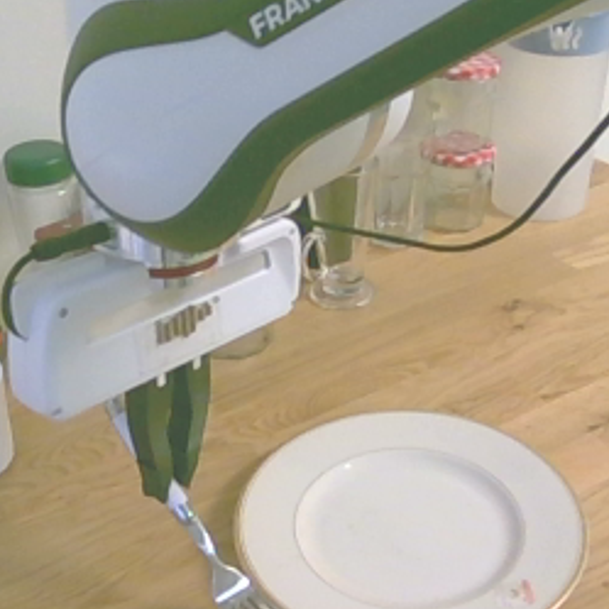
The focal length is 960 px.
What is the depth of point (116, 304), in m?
0.517
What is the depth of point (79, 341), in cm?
50.4
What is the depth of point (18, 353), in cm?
49.8
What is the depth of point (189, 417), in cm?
60.5
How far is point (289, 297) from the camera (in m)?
0.622
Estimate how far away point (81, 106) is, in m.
0.363
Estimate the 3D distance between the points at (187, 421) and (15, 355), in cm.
13.3
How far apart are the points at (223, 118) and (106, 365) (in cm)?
21.5
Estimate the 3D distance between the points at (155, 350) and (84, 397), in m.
0.051
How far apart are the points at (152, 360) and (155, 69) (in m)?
0.229
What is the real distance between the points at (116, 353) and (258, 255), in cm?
11.5
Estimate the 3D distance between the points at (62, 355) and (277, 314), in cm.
16.5
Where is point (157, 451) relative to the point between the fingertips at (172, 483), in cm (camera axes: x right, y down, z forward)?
-0.3, -2.3, -3.6
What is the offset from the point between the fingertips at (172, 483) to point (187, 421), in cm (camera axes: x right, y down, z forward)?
1.4, -4.1, -2.9
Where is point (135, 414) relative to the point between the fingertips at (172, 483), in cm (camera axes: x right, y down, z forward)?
-1.6, -4.6, -4.2
